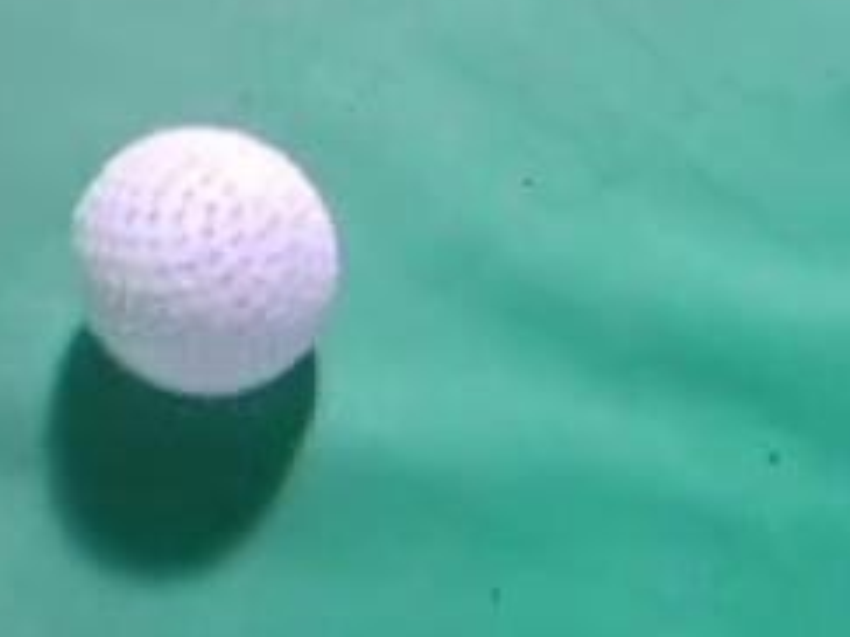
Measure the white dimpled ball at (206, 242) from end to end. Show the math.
Physical span ≈ 3.9 cm
Edge pixels: (206, 127), (206, 393)
Apparent span = 393 − 127 = 266 px
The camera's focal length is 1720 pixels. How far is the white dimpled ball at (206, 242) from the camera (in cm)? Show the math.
Distance from the camera = focal length × physical span / apparent span = 1720 × 3.9 / 266 = 25.2 cm
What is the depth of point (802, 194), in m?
0.30
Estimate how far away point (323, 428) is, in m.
0.28
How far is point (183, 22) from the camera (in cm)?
29.8
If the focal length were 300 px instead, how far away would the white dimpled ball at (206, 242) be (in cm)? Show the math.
Distance from the camera = focal length × physical span / apparent span = 300 × 3.9 / 266 = 4.4 cm
